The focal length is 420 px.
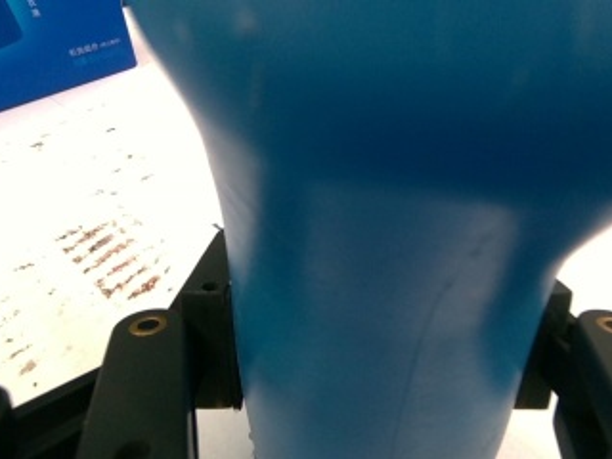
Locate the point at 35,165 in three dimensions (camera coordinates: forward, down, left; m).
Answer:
(0.282, -0.043, 0.182)

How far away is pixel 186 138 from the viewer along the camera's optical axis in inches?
11.95

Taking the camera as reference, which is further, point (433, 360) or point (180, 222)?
point (180, 222)

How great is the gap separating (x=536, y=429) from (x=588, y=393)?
0.09 metres

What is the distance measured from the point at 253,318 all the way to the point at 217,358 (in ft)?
0.06

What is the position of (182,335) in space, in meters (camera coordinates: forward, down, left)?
(0.070, 0.018, 0.020)

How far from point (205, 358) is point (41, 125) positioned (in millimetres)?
327

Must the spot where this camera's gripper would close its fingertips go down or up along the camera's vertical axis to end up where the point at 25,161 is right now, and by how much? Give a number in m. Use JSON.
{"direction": "up", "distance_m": 0.053}

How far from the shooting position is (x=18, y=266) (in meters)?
0.21

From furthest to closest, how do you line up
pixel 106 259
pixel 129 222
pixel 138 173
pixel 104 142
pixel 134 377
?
1. pixel 104 142
2. pixel 138 173
3. pixel 129 222
4. pixel 106 259
5. pixel 134 377

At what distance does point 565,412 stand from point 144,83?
40.2cm

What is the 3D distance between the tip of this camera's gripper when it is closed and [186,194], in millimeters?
165

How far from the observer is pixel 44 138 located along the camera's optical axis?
31.0 cm

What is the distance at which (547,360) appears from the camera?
0.08 meters

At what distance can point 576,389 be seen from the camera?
67 millimetres

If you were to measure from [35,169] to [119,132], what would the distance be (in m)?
0.06

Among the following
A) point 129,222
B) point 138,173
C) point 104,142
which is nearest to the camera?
point 129,222

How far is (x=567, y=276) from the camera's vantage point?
0.20 metres

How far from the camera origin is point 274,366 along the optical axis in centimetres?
6.8

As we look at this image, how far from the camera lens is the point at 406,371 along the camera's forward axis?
0.201 feet

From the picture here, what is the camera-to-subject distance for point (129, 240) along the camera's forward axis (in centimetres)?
22.3

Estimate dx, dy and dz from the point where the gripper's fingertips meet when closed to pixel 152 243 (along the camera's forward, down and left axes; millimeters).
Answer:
(108, 1, 92)

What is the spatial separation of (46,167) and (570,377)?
12.22 inches

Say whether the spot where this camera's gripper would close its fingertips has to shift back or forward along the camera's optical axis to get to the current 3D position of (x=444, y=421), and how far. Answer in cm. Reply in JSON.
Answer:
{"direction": "back", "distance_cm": 4.4}

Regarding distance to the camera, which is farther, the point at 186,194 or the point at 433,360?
the point at 186,194

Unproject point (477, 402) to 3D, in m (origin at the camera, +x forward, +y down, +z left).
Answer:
(0.068, 0.029, -0.028)

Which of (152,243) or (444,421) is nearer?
(444,421)
